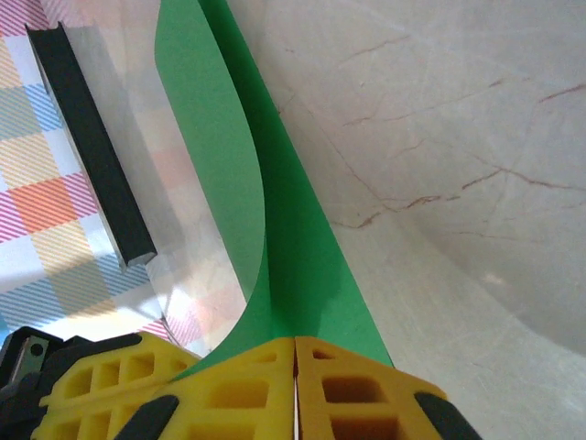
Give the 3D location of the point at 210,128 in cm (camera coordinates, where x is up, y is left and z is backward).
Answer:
(4.8, 4.1, -18.6)

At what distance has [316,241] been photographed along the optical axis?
142 mm

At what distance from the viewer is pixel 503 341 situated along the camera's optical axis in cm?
8.9

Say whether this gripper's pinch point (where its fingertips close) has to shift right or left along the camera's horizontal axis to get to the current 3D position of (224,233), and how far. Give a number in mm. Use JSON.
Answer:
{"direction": "left", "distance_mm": 42}

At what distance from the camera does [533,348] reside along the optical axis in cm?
8.3

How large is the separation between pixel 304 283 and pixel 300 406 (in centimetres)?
9.7

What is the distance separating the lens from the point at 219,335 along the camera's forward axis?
14.00 inches

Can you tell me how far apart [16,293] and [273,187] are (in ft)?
2.375

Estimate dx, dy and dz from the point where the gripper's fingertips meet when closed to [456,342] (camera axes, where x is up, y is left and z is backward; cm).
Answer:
(0.1, -4.6, -0.9)

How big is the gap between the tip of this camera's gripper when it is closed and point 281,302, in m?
0.081

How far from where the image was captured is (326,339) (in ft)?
0.508

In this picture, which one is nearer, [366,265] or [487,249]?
[487,249]

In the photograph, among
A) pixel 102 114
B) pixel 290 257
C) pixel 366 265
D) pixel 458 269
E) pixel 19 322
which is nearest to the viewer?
pixel 458 269

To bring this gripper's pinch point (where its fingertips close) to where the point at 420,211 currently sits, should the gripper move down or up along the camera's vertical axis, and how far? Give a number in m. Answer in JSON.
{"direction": "up", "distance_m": 0.038}

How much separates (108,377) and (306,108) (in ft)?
0.413

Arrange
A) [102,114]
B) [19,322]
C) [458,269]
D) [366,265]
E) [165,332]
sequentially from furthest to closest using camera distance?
1. [165,332]
2. [19,322]
3. [102,114]
4. [366,265]
5. [458,269]

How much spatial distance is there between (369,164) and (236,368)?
0.066 metres

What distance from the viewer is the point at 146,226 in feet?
1.609

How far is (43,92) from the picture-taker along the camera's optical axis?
2.213 ft

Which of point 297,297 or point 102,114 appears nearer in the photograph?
point 297,297

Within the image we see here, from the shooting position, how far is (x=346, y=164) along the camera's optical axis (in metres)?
0.114

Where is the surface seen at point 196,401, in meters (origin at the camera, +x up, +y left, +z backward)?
(-0.032, 0.016, -0.062)

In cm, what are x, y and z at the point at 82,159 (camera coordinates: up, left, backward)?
(8.4, 27.8, -48.2)

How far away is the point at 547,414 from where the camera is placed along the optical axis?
8.6 cm

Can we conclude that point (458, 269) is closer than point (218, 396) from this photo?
No

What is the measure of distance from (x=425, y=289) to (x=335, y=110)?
0.196 ft

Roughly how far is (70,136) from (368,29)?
52.2cm
